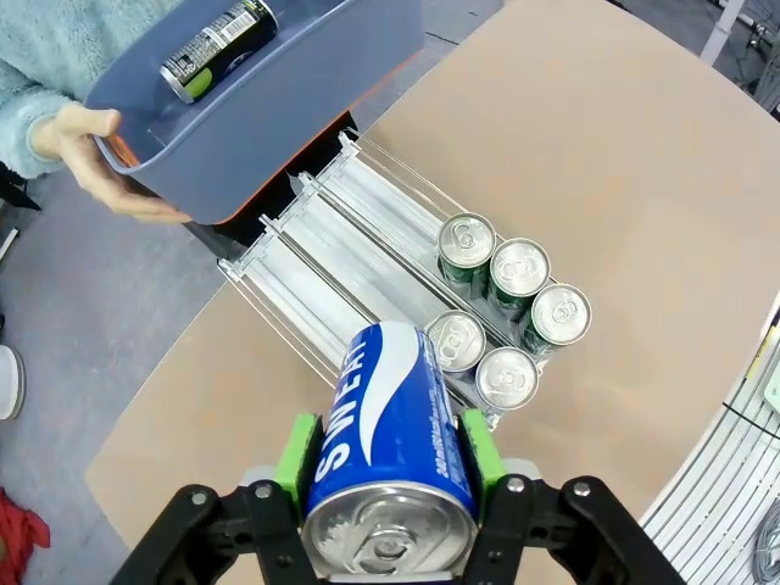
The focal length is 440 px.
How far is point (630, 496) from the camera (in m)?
0.42
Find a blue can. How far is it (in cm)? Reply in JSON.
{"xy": [391, 408], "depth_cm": 13.2}
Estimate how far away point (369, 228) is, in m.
0.55
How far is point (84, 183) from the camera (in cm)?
27.9
